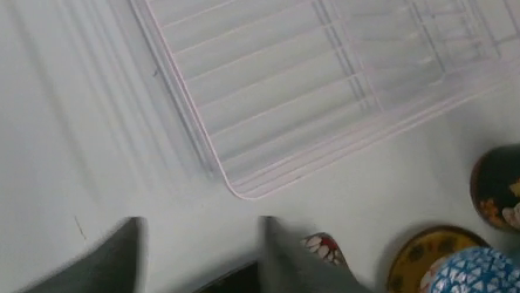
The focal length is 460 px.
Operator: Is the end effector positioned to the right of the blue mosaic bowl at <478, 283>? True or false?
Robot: False.
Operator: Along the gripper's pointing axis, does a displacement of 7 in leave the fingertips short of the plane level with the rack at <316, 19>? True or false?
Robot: True.
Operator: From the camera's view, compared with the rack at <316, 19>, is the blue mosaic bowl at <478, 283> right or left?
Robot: Right.
